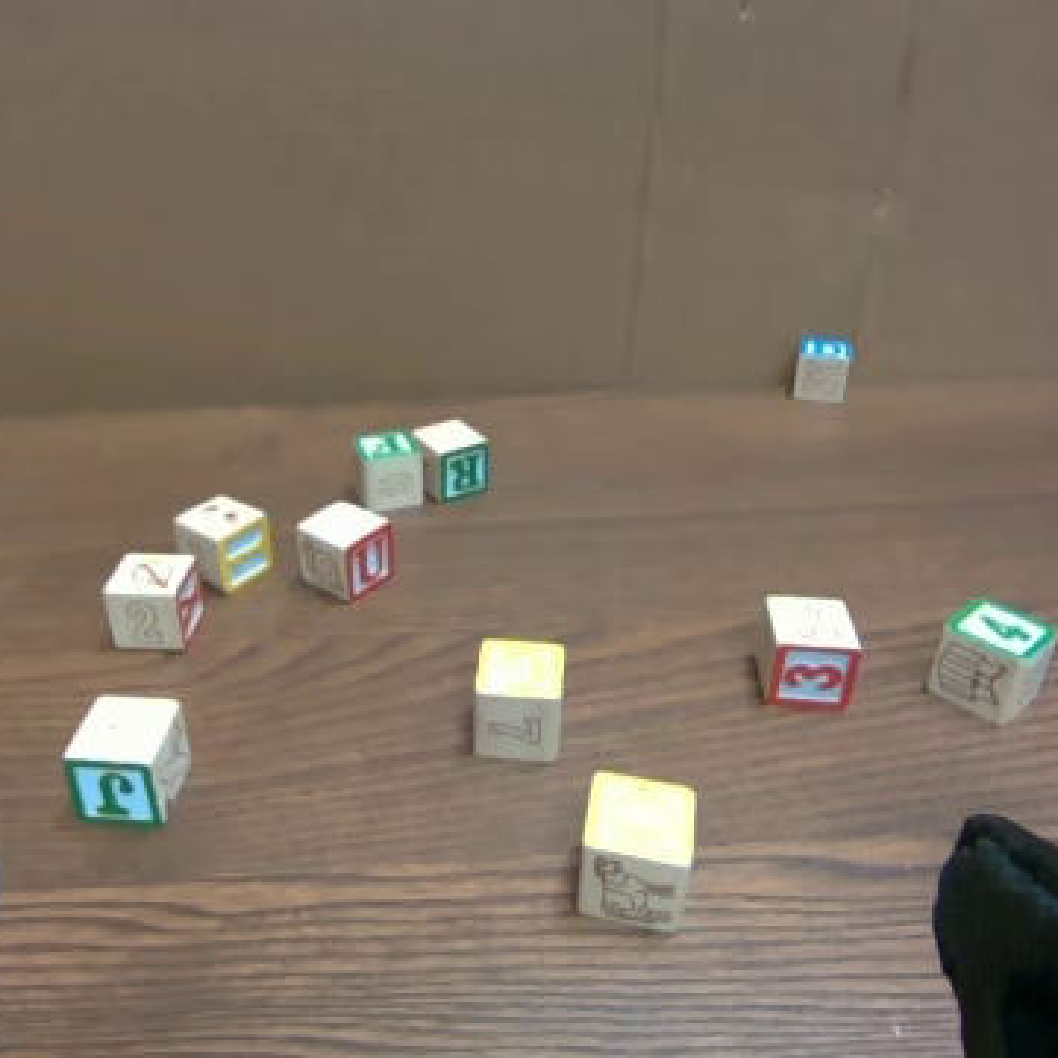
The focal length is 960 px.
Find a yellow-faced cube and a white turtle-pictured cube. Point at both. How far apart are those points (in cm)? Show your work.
Yellow-faced cube: at (639, 827), depth ≈ 27.3 cm
White turtle-pictured cube: at (127, 750), depth ≈ 30.4 cm
Difference across the image ≈ 15.7 cm
Depth difference = 30.4 - 27.3 = 3.1 cm
Total distance = √(difference across the image² + depth difference²) = √(15.7² + 3.1²) = 16.0 cm
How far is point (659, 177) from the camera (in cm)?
56.7
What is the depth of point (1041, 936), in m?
0.077
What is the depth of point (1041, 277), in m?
0.602
